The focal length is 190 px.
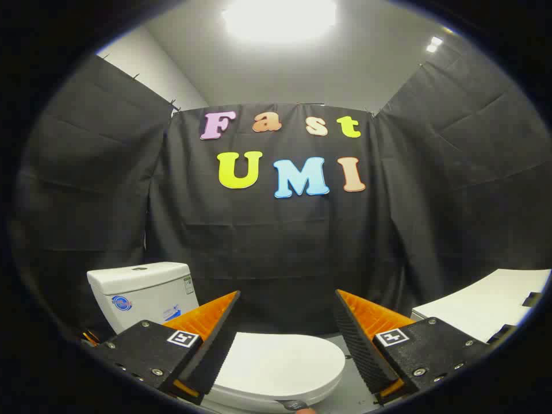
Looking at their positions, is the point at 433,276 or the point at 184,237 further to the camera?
the point at 184,237

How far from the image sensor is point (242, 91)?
198.6 cm

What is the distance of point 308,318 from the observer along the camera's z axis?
3.364ft

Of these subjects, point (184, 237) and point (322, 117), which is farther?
point (322, 117)

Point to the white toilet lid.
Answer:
(279, 364)

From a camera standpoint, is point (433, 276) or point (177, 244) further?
point (177, 244)

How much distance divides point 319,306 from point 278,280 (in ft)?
1.160

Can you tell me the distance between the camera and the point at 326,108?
1.471 metres

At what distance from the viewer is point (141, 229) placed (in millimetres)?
979

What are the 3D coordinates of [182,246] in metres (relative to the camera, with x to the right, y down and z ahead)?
(-0.599, 0.281, 1.071)

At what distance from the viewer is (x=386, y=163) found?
3.809ft

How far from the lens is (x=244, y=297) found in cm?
104.0

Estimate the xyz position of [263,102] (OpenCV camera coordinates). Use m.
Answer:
(-0.138, -1.109, 1.497)

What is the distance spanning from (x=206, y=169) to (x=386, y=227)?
51.20 inches

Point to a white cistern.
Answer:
[141, 290]

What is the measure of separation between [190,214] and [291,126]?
1.069m

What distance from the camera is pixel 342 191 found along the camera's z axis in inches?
48.79

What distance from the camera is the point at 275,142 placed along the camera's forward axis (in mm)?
1351

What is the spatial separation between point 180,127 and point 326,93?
5.451 ft
